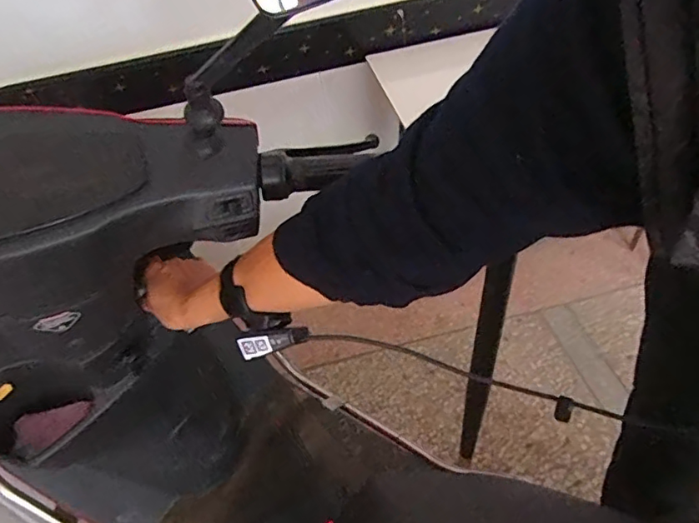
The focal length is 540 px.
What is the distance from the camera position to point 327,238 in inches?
15.81

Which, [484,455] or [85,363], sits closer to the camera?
[85,363]

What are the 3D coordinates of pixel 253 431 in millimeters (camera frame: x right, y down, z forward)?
(-183, 324, 1021)

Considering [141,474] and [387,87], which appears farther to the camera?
[387,87]

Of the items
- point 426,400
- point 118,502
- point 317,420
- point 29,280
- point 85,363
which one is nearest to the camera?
point 29,280

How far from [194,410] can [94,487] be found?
0.644ft

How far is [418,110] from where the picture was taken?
1.23 metres

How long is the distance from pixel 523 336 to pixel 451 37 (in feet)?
2.60

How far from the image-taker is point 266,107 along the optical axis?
1177 mm

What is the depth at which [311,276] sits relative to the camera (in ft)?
1.46

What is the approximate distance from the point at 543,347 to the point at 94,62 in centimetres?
131.2

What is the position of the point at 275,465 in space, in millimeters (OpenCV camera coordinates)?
(-135, 373, 981)

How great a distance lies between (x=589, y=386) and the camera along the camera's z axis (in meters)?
1.36

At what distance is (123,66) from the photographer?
44.11 inches

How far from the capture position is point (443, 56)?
119.9 centimetres

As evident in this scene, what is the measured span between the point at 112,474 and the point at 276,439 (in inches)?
11.24

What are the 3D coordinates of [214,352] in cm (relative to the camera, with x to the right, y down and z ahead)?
(-25.6, 17.4, 102.4)

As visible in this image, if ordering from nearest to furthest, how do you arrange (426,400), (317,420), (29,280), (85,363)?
(29,280) → (85,363) → (317,420) → (426,400)

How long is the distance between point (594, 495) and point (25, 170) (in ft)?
3.92

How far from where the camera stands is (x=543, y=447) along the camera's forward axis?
1.24m

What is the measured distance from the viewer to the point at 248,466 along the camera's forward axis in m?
0.99

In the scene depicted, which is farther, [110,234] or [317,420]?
[317,420]

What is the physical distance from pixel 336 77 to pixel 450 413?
0.85 meters
